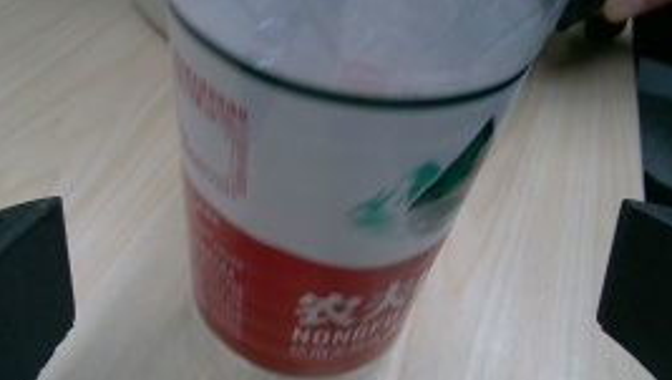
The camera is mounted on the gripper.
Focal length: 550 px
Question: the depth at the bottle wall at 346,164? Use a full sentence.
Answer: From where the picture was taken, the bottle wall at 346,164 is about 8.4 cm away.

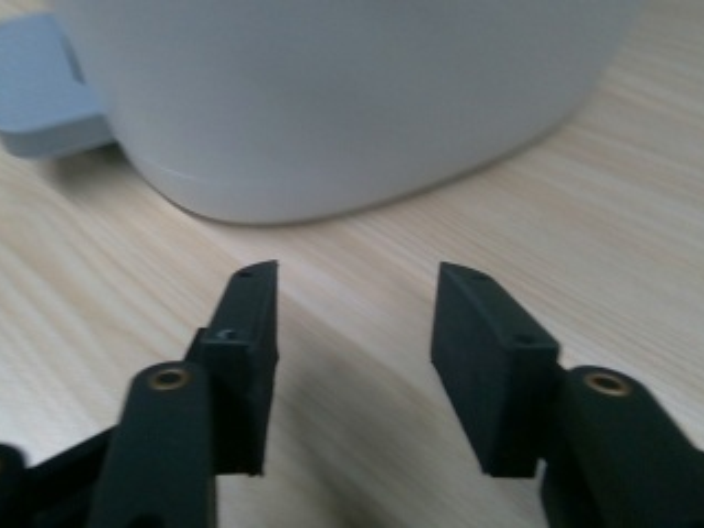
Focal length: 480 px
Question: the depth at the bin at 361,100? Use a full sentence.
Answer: From where the picture was taken, the bin at 361,100 is about 11.5 cm away.

